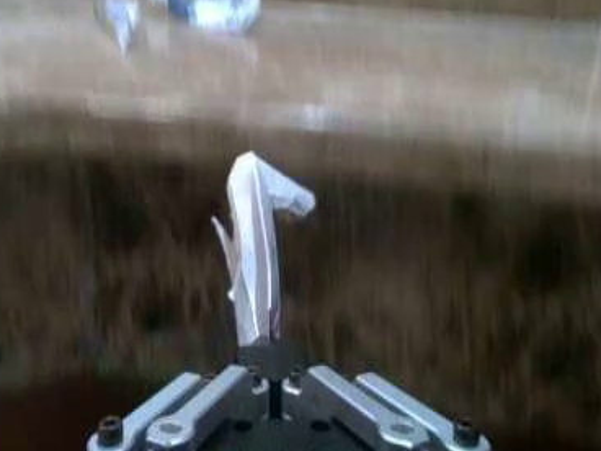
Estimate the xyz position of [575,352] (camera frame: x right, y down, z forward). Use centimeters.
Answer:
(19.5, 6.7, 40.8)

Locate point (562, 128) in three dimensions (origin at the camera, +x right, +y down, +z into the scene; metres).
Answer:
(0.166, -0.047, 0.358)

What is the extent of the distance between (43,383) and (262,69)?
269 mm

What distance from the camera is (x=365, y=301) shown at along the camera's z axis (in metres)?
0.395

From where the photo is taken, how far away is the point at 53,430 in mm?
451

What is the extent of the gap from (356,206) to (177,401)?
0.798 ft

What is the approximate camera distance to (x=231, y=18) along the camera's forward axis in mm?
553

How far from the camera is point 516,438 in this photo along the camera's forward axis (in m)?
0.437

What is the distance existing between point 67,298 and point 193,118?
0.156m

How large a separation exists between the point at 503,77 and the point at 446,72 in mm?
48

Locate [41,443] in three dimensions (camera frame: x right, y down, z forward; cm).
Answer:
(-23.1, 14.6, 45.6)

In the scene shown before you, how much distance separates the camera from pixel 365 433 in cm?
13.7

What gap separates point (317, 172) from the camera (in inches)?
14.27

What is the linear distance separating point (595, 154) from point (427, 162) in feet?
0.337

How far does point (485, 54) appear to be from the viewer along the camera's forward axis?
0.509m

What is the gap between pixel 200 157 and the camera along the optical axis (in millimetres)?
360

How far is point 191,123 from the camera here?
352 mm

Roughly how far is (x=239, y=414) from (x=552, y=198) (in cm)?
28.7
